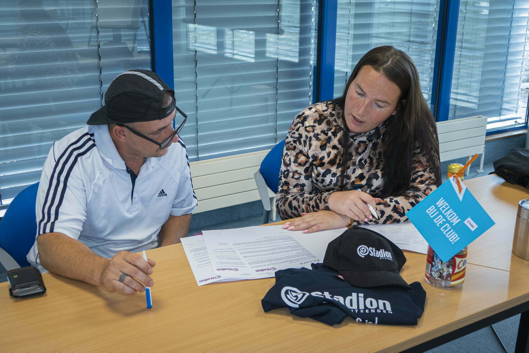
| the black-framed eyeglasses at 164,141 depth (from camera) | 1.95 m |
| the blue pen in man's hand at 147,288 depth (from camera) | 1.65 m |
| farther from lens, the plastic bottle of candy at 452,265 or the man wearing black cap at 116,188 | the man wearing black cap |
